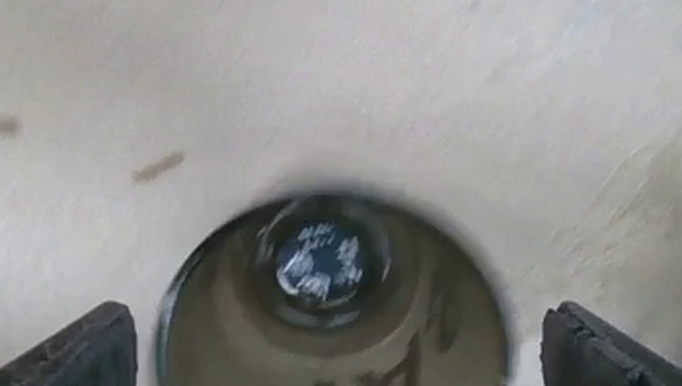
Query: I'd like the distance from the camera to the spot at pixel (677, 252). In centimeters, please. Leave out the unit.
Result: 30.9
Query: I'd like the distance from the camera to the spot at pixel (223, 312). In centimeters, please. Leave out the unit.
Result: 28.3
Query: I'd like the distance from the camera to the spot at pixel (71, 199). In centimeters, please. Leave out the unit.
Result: 28.8
